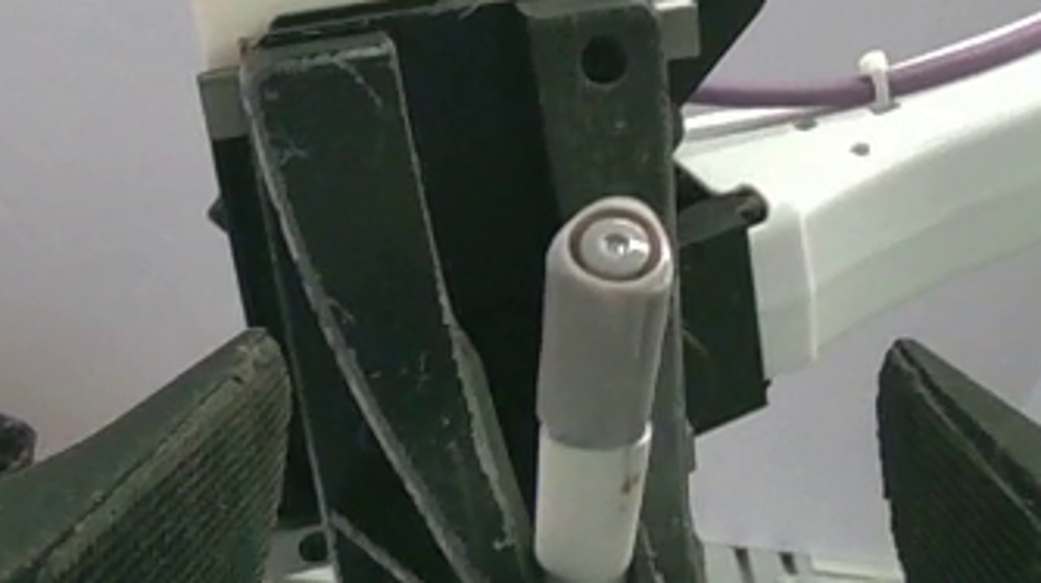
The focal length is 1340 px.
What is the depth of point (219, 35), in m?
0.21
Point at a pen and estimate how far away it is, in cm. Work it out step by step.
Location: (590, 475)
Endpoints: (539, 448), (645, 455)
Size in pixels = √((645 − 539)² + (455 − 448)²) = 106 px
Physical size ≈ 1.3 cm
Depth = focal length × physical size ÷ size in pixels = 1340 × 1.3 ÷ 106 = 16.4 cm
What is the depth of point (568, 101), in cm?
20.0
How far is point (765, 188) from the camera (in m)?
0.34
